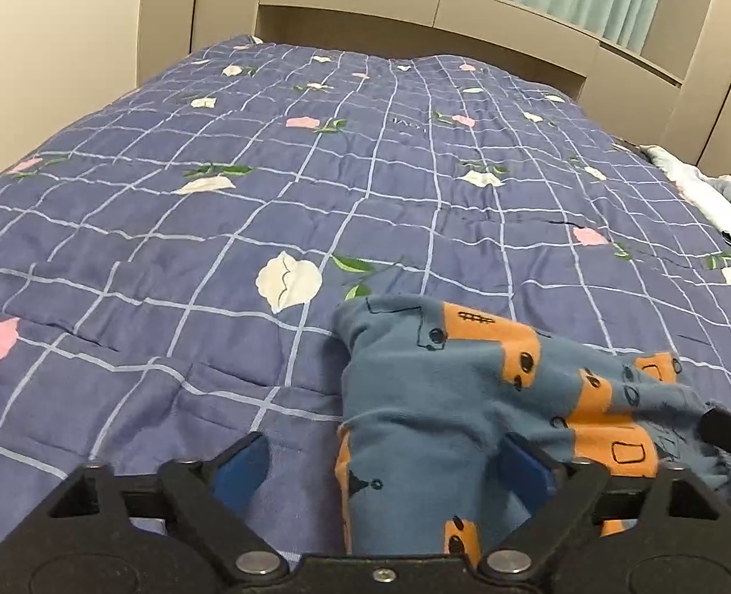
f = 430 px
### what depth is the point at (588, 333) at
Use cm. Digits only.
25.8

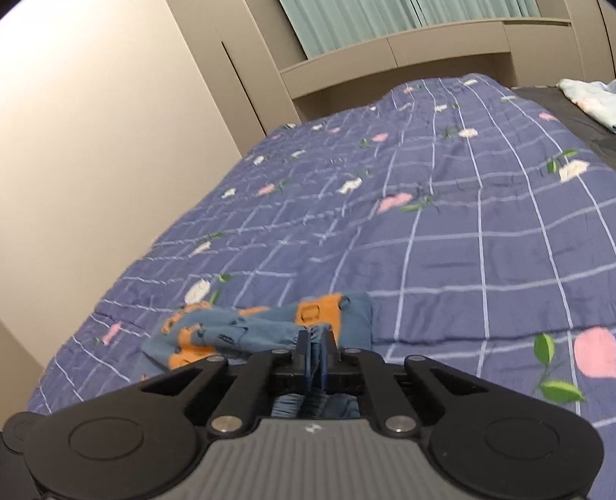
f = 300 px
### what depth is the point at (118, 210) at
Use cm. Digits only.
127.0

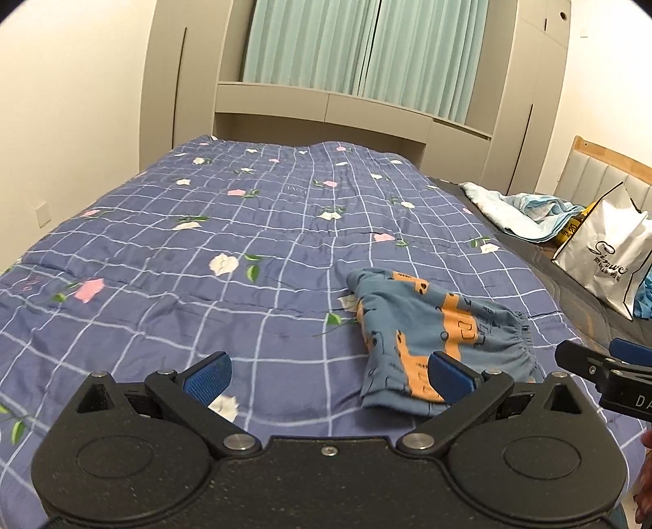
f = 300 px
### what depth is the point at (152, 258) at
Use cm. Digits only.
39.1

